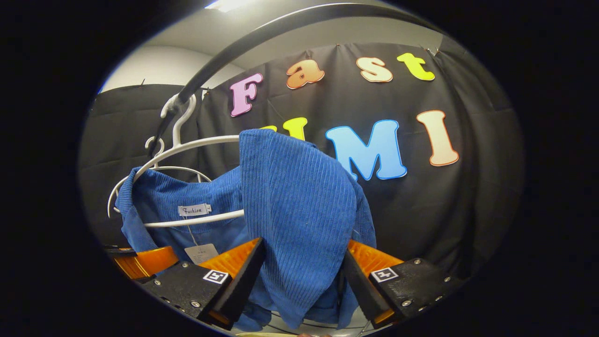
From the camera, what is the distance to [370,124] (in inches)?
23.31

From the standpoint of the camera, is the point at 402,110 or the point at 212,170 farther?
the point at 212,170

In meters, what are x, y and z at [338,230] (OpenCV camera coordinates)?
(0.031, 0.056, 0.114)

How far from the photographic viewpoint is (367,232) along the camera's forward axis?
155 millimetres

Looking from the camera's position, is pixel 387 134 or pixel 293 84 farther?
pixel 293 84

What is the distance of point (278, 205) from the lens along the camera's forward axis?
11.9cm

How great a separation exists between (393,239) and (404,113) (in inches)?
27.05

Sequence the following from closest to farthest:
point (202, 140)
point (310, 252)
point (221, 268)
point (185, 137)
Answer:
point (221, 268) < point (310, 252) < point (202, 140) < point (185, 137)

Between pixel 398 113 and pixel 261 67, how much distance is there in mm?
901

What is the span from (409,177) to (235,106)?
1.075m

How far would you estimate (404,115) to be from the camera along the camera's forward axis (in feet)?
1.715

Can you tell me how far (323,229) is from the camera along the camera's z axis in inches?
4.55

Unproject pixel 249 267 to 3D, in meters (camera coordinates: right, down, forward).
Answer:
(-0.038, 0.081, 0.085)

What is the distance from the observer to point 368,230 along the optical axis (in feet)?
0.516

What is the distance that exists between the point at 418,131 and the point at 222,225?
77.8 cm

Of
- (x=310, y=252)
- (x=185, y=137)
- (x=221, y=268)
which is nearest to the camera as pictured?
(x=221, y=268)

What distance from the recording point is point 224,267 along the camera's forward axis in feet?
0.245

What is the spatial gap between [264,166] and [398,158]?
2.077 feet

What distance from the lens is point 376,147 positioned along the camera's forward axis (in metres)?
0.591

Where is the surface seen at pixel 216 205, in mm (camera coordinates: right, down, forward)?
(-105, 47, 163)

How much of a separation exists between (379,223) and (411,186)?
0.241 meters

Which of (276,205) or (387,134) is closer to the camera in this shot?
(276,205)

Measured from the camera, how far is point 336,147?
66.2cm
